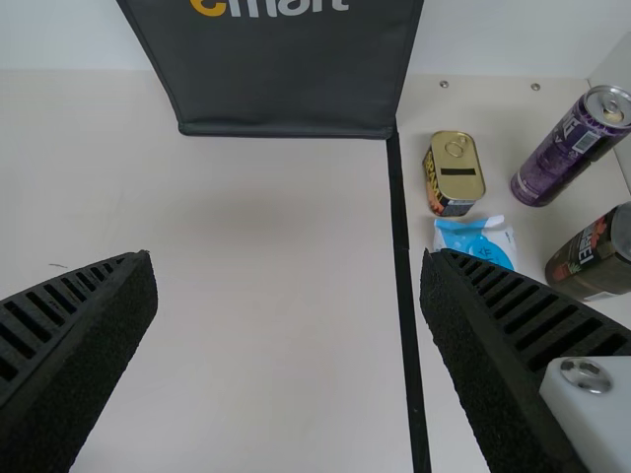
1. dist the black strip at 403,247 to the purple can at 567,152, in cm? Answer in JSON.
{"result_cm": 20.2}
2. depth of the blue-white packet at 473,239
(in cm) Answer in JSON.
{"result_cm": 42.2}
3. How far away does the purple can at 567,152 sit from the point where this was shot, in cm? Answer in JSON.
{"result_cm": 40.7}
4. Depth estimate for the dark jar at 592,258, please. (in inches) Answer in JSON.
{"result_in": 14.8}
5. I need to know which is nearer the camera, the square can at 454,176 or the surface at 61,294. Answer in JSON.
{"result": "surface at 61,294"}
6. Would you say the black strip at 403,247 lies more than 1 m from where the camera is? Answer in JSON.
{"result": false}
